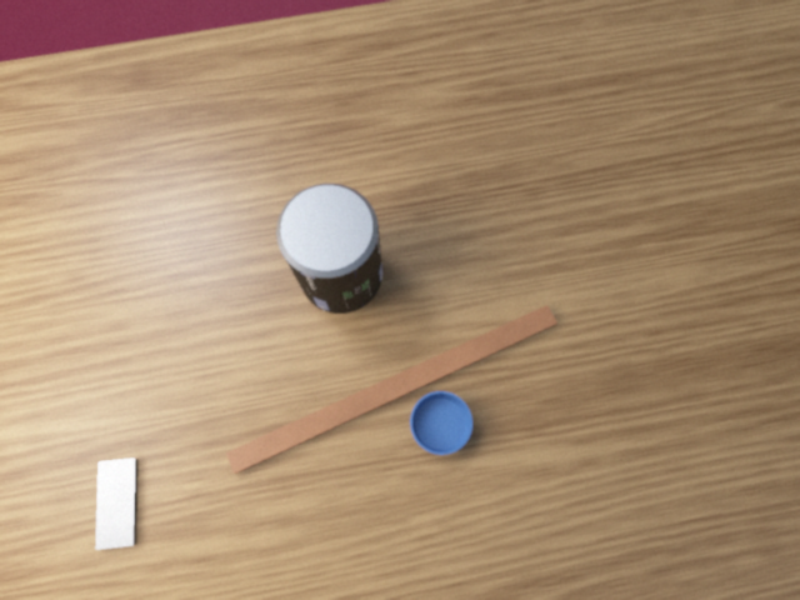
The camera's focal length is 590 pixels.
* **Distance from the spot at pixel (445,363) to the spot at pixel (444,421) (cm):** 4.9
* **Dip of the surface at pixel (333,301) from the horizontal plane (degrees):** 90
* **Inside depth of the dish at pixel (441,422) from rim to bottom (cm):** 1.4
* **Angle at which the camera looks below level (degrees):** 74
